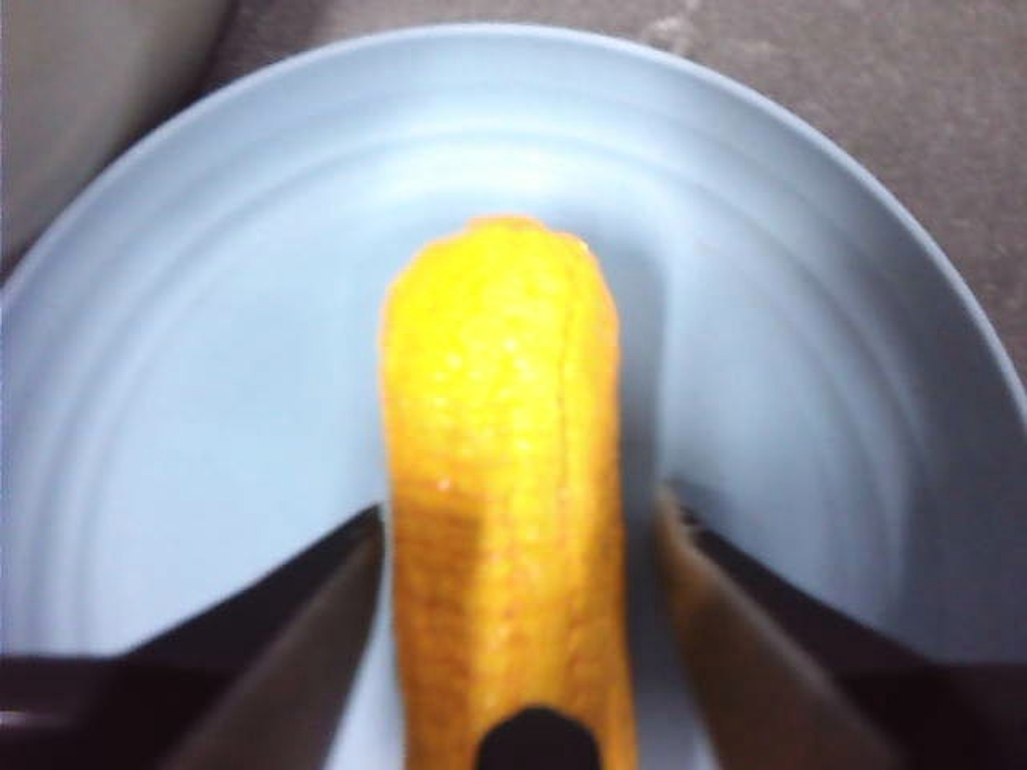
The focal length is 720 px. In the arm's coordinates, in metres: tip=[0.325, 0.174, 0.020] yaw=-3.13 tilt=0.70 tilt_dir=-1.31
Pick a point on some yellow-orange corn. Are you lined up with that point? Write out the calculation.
Yellow-orange corn: at (501, 316)
Where the gripper would land, going straight down: (525, 522)
Error right in the image: about 0.001 m
Error up in the image: about 0.028 m
Image right, in the arm's axes = (cos(yaw), sin(yaw)) = (cos(-3.13), sin(-3.13)) = (-1.000, -0.012)
Image up, in the arm's axes = (-sin(yaw), cos(yaw)) = (0.012, -1.000)
Move = error right * image right + error up * image up = 0.001 * (-1.000, -0.012) + 0.028 * (0.012, -1.000) = (-0.001, -0.028) m
Target = tip + move = (0.325, 0.174) + (-0.001, -0.028) = (0.324, 0.146) m
Length of the move = sqrt((-0.001)^2 + (-0.028)^2) = 0.028 m
Lined up (within 0.02 m)? 0.028 >= 0.02, so no
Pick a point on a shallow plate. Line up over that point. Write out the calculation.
Shallow plate: at (822, 389)
Where the gripper would land, going straight down: (525, 522)
Error right in the image: about 0.055 m
Error up in the image: about 0.024 m
Image right, in the arm's axes = (cos(yaw), sin(yaw)) = (cos(-3.13), sin(-3.13)) = (-1.000, -0.012)
Image up, in the arm's axes = (-sin(yaw), cos(yaw)) = (0.012, -1.000)
Move = error right * image right + error up * image up = 0.055 * (-1.000, -0.012) + 0.024 * (0.012, -1.000) = (-0.055, -0.025) m
Target = tip + move = (0.325, 0.174) + (-0.055, -0.025) = (0.270, 0.149) m
Length of the move = sqrt((-0.055)^2 + (-0.025)^2) = 0.060 m
Lined up to begin with (within 0.02 m)? 0.060 >= 0.02, so no
